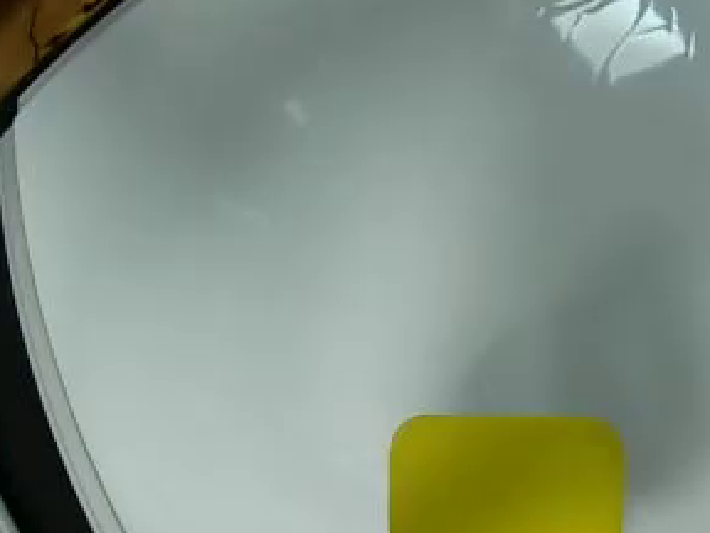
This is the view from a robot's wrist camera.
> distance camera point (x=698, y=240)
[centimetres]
About 15.6 centimetres.
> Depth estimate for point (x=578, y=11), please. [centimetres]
Its depth is about 19.9 centimetres.
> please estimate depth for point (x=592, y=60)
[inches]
Depth: 7.5 inches.
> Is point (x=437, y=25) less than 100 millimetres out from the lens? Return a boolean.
False
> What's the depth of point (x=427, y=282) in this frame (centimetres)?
Its depth is about 17.8 centimetres.
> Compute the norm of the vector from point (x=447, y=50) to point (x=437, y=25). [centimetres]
Roughly 1.7 centimetres in a straight line.
